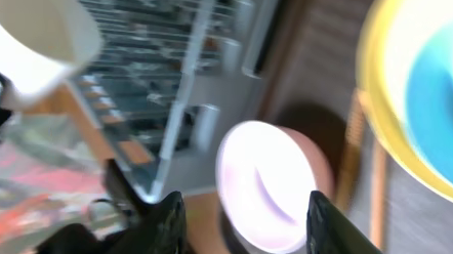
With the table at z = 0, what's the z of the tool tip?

Around 205 mm.

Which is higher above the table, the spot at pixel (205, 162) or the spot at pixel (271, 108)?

The spot at pixel (205, 162).

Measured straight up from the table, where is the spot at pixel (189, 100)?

Around 87 mm.

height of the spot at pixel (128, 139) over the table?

Around 68 mm.

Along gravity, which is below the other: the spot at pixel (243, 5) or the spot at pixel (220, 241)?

The spot at pixel (220, 241).

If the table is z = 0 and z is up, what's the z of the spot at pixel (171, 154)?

Around 90 mm.

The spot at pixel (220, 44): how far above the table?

Around 68 mm.

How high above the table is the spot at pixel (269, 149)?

Around 15 mm.

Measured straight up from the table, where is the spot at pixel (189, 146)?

Around 67 mm.

